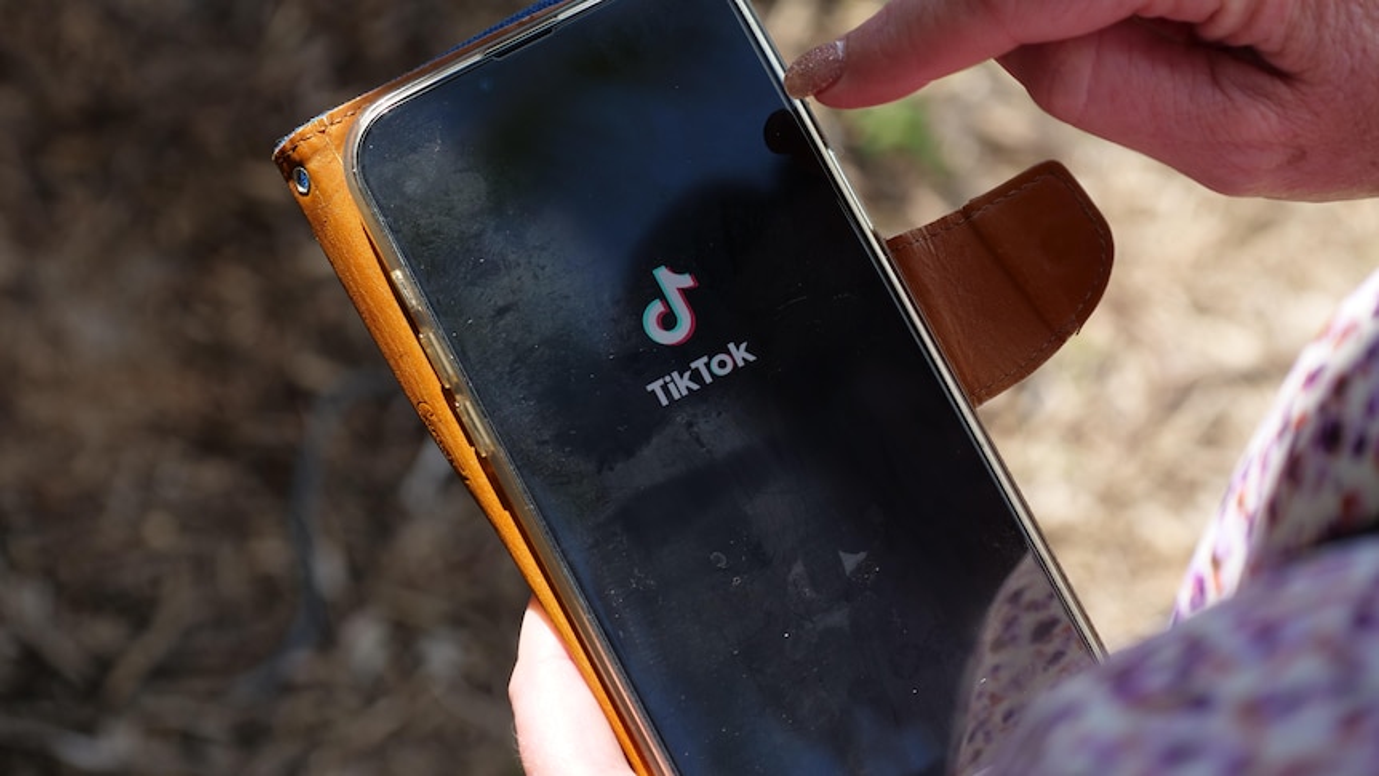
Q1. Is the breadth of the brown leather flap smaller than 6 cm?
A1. yes

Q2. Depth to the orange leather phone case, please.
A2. 32.2 cm

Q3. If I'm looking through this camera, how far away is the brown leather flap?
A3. 32.4 cm

